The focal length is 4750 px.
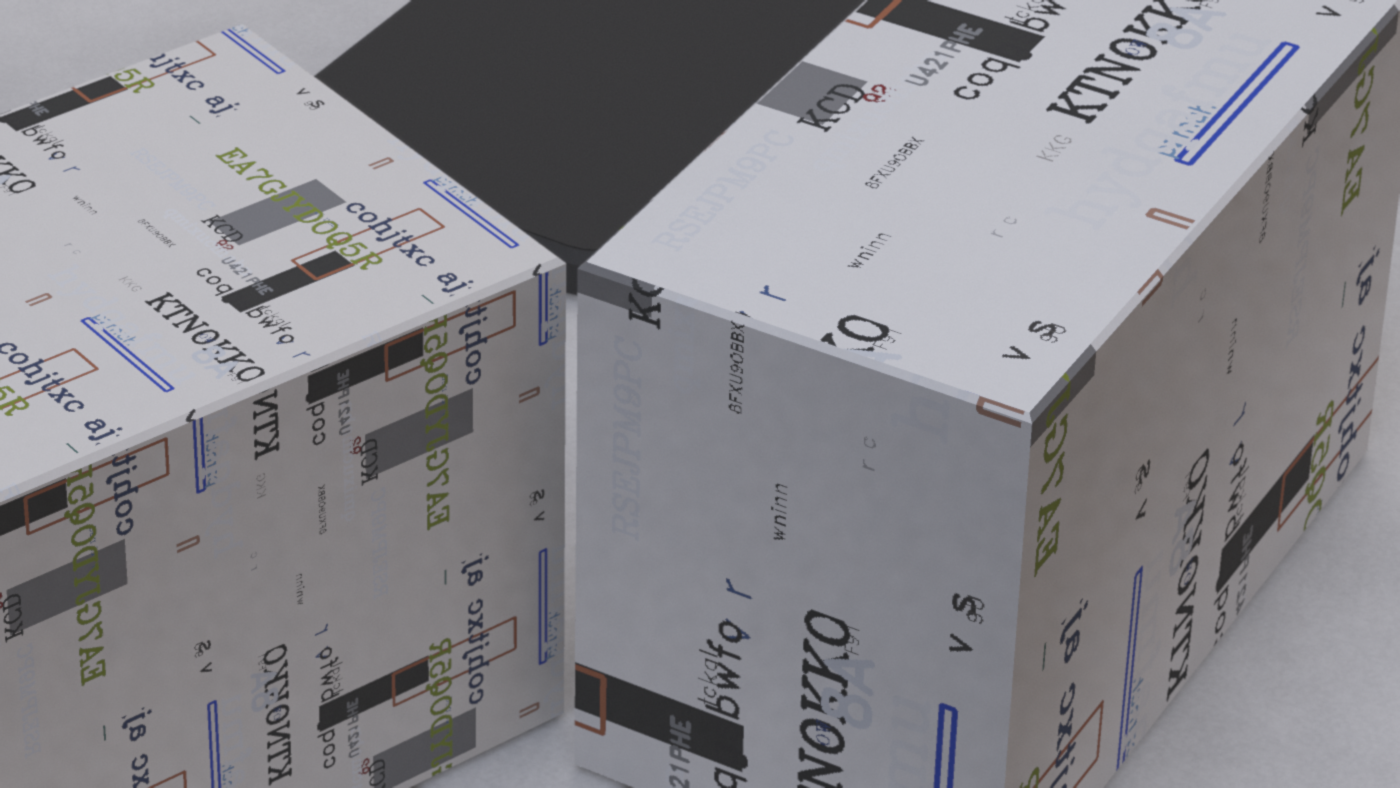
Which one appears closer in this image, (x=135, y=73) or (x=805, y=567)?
(x=805, y=567)

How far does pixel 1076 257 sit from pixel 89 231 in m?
0.121

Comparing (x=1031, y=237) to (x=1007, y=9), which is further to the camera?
(x=1007, y=9)

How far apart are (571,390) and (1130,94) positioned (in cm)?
11.5

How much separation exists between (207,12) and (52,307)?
0.203 m

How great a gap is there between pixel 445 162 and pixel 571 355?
44 millimetres

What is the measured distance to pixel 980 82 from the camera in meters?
0.603

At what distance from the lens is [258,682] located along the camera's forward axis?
0.581 meters

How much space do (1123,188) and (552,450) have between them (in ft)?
0.257

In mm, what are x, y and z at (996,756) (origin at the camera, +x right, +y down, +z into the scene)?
(36, 44, 575)

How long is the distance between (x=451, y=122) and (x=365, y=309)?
6.20 inches

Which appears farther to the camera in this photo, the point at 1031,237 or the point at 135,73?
the point at 135,73

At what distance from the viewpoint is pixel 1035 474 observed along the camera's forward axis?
0.551m

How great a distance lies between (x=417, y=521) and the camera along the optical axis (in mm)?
586

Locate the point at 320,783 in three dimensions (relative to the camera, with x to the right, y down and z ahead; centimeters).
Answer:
(-4.8, 4.9, 59.8)

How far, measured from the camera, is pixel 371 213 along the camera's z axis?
0.587 metres

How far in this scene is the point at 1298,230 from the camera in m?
0.612

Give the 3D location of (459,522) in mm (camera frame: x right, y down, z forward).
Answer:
(-30, 16, 591)

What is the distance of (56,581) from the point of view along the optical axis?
0.551 metres

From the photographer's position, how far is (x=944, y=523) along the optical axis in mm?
560

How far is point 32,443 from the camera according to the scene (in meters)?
0.547
